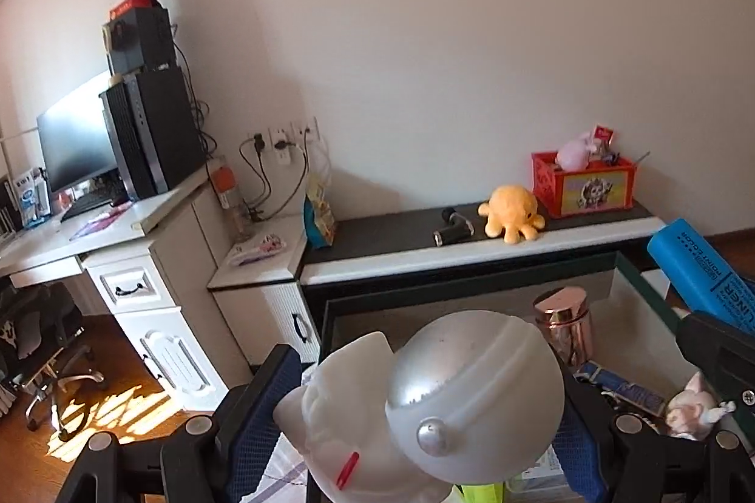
Operator: Which half of a mirrored copy of this photo contains the white figurine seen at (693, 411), left or right?
Robot: left
Operator: If a photographer sorted just the white figurine and the orange plush toy into near and far layers, would the orange plush toy go in the background or the foreground?
Robot: the background
